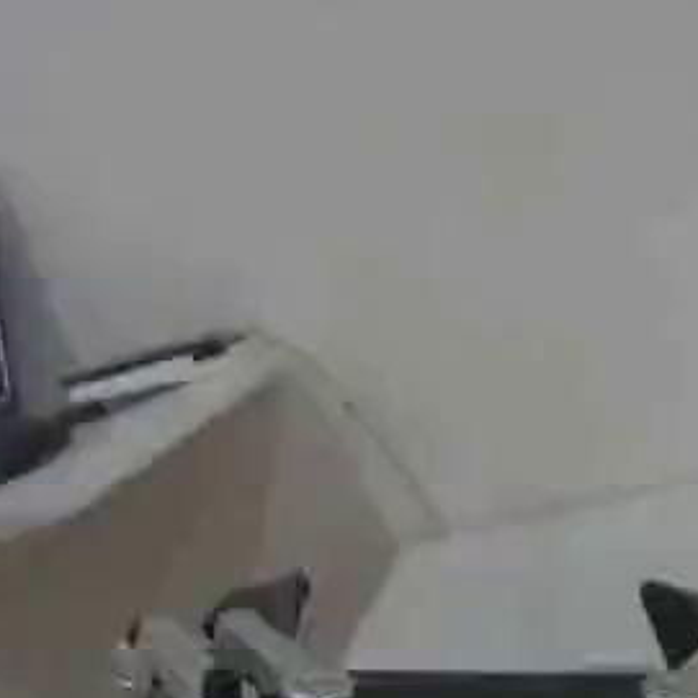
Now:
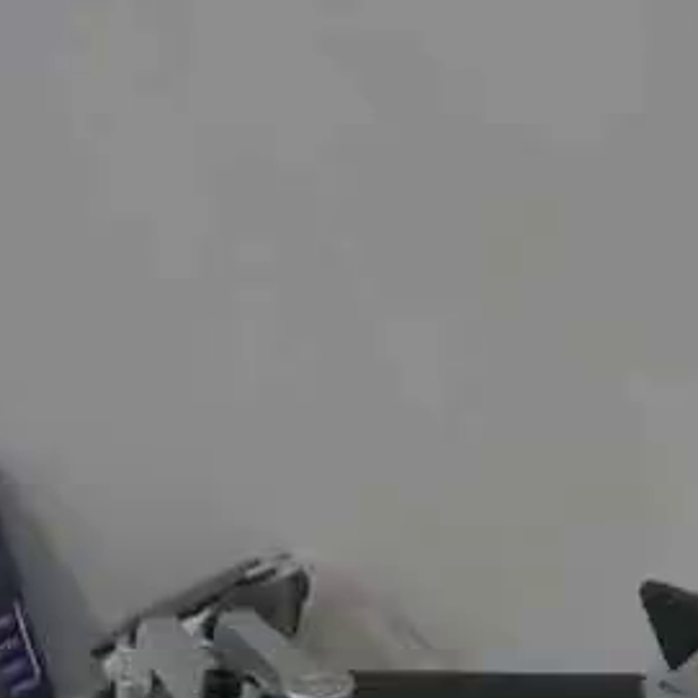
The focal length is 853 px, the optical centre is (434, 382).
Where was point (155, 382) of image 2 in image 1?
[158, 133]
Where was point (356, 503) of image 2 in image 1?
[333, 289]
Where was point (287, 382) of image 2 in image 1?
[285, 156]
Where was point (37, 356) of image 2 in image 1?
[46, 86]
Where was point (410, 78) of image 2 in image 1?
out of view
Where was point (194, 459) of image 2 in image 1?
[185, 218]
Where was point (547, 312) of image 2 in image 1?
[552, 131]
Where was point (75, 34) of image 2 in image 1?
out of view
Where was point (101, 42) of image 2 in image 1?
out of view
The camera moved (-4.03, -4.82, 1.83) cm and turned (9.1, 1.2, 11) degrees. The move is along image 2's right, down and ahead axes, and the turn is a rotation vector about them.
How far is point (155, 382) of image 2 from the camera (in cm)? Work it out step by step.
Match in image 1: (158, 133)
Lens distortion: small
Without the rotation = (158, 133) rotated by (-9.1, -1.2, -11) degrees = (117, 330)
Shift in y = 330 - 382 = -52 px
Pixels from centre = 330 - 382 = -52 px
Depth = (focal length * move down - pixels from centre * move ahead) / shift = (853 * (-4.82) - (-52) * 1.83) / (-52) = (-4111.46 - (-95.16)) / (-52) = -4016.3 / (-52) = 77.2 cm
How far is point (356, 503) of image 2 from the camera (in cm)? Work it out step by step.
Match in image 1: (333, 289)
Lens distortion: small
Without the rotation = (333, 289) rotated by (-9.1, -1.2, -11) degrees = (312, 447)
Shift in y = 447 - 503 = -56 px
Pixels from centre = 447 - 382 = 65 px
Depth = (focal length * move down - pixels from centre * move ahead) / shift = (853 * (-4.82) - 65 * 1.83) / (-56) = (-4111.46 - 118.95) / (-56) = -4230.41 / (-56) = 75.5 cm
